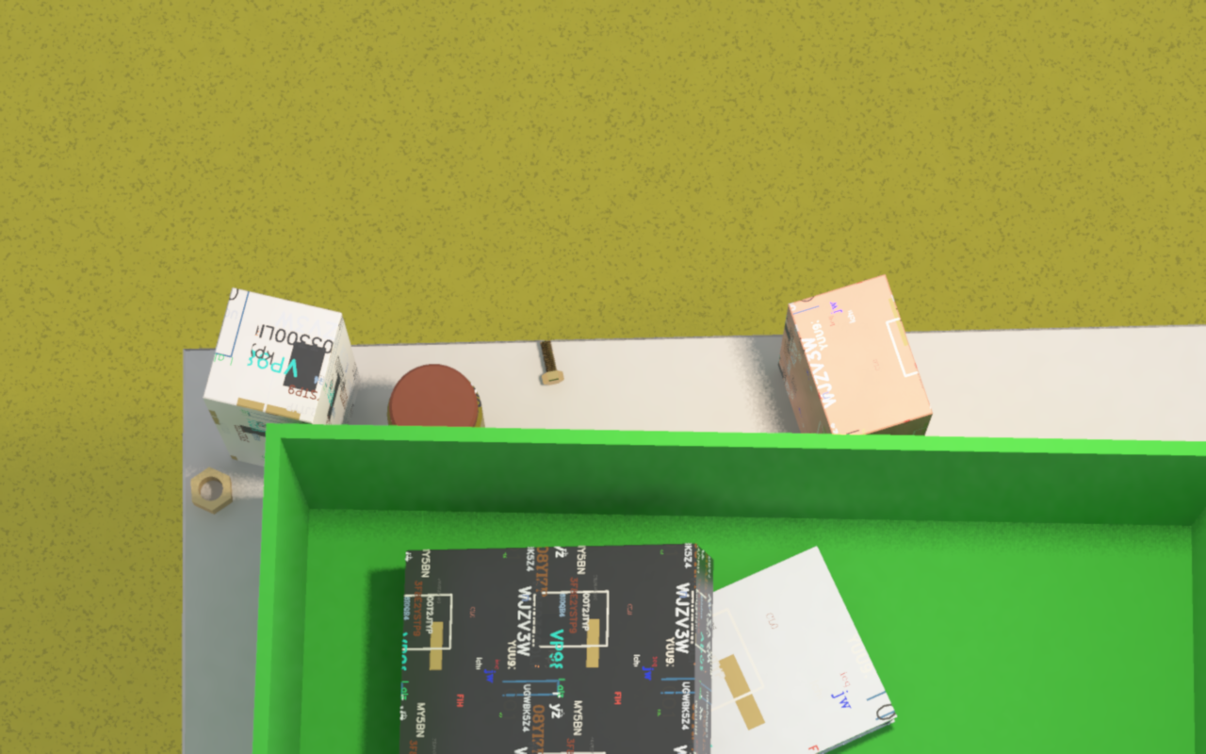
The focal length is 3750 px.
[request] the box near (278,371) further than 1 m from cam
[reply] Yep.
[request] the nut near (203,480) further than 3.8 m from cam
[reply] Nope.
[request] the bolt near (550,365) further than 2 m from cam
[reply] Yep.
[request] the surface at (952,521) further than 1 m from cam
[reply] Yep.
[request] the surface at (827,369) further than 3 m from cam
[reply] Nope.
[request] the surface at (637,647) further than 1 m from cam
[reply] Yep.
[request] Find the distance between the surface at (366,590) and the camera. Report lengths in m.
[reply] That's 2.47 m.
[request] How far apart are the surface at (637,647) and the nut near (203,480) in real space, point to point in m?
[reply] My estimate is 0.32 m.
